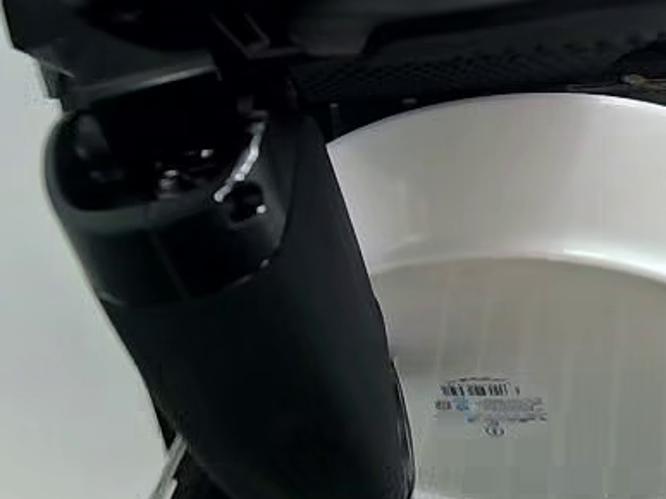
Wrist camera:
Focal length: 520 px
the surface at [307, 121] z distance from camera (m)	0.064
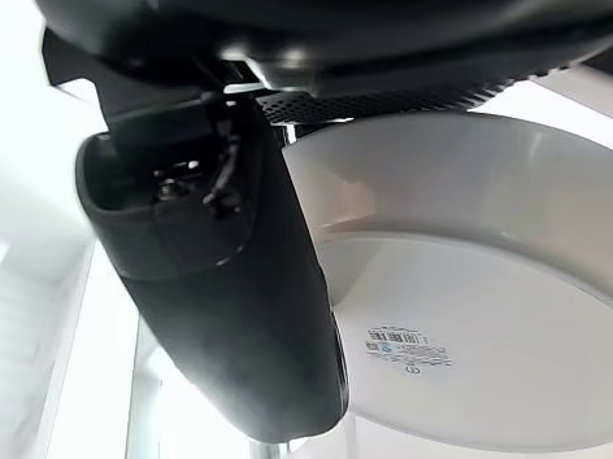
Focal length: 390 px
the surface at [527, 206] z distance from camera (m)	0.094
